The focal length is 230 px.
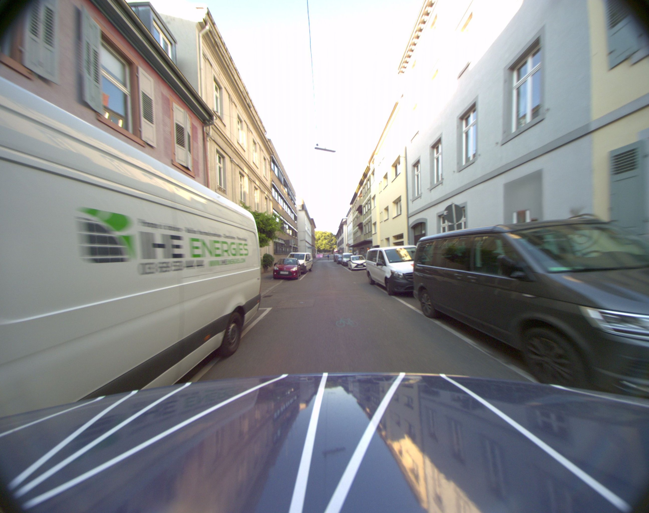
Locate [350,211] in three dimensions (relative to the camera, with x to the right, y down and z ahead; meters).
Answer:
(5.88, -11.13, 53.06)

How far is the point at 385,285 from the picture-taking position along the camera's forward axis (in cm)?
884

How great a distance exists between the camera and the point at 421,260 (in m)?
5.61

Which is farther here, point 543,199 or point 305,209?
point 305,209

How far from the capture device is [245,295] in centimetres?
416

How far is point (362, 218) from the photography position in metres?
35.9

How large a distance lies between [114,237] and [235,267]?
2.14 metres

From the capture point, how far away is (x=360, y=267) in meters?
21.8

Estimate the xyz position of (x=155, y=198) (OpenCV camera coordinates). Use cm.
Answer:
(-162, -58, 217)

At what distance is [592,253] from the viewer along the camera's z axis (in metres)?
2.76

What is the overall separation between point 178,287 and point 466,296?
406cm

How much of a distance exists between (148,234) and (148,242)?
76mm

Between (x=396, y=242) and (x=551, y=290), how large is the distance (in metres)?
16.7

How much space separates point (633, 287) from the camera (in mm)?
2202

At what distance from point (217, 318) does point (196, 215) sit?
140 cm

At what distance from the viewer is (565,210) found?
18.5 feet

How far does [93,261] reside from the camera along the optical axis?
153 cm

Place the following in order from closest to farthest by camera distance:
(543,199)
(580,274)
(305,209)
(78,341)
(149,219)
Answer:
(78,341)
(149,219)
(580,274)
(543,199)
(305,209)

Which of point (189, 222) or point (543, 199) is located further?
point (543, 199)

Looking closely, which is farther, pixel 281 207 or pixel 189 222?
pixel 281 207

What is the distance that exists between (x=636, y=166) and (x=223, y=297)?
7.76m

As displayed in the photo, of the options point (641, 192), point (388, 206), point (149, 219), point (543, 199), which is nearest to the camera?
point (149, 219)

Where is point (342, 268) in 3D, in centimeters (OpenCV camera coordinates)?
(189, 108, 2542)
